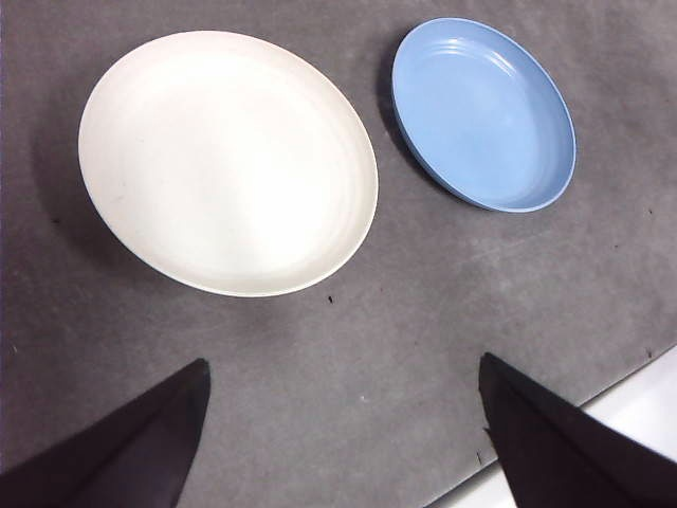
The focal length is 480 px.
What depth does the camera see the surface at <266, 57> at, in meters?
approx. 0.374 m

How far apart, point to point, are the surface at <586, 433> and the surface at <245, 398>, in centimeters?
approx. 25.5 cm

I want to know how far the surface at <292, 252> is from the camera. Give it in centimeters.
approx. 34.6 cm

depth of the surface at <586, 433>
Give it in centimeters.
approx. 8.3 cm

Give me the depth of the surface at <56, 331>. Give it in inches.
approx. 11.0 in

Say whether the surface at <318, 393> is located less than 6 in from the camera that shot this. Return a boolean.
false

